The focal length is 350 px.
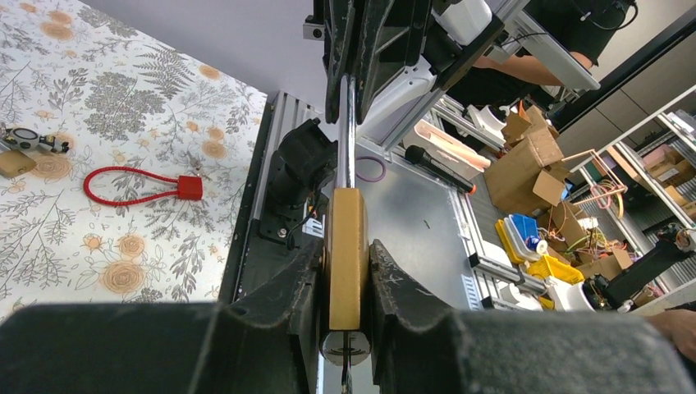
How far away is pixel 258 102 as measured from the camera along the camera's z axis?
0.738m

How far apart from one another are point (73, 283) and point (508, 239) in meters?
2.840

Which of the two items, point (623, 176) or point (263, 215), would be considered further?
point (623, 176)

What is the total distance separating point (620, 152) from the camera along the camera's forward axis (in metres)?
3.549

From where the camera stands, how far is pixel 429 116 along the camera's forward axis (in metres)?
1.236

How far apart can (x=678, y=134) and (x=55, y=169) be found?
4343 mm

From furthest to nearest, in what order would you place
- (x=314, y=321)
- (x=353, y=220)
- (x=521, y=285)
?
(x=521, y=285)
(x=353, y=220)
(x=314, y=321)

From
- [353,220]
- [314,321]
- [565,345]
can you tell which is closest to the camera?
[565,345]

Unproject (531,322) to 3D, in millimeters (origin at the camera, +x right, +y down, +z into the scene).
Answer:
(17, 12, 33)

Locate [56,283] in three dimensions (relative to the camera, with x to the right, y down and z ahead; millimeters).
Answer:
(-302, 85, 359)

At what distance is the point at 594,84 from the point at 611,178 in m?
3.285

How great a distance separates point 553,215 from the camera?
10.613ft

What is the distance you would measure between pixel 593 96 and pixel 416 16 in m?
5.017

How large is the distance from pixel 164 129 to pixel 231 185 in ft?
0.455

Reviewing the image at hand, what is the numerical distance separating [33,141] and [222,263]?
265 mm

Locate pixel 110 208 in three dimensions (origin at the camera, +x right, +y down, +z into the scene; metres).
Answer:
(-0.299, 0.009, 0.436)

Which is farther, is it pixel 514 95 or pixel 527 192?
pixel 527 192

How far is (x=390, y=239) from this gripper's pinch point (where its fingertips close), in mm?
562

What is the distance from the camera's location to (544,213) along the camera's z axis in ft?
10.701

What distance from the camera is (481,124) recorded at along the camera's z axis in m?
1.373

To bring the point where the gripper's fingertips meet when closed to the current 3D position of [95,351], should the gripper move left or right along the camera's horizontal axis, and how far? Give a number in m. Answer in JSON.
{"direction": "left", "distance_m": 0.021}

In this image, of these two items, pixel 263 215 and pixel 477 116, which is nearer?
pixel 263 215

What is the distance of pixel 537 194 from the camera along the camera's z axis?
9.550ft

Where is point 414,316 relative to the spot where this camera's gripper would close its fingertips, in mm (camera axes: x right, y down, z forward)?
(15, 5, -78)

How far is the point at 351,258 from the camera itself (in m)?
0.105

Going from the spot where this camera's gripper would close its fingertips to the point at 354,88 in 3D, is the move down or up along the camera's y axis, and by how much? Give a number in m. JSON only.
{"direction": "up", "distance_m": 0.072}

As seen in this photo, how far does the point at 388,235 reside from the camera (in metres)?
0.705
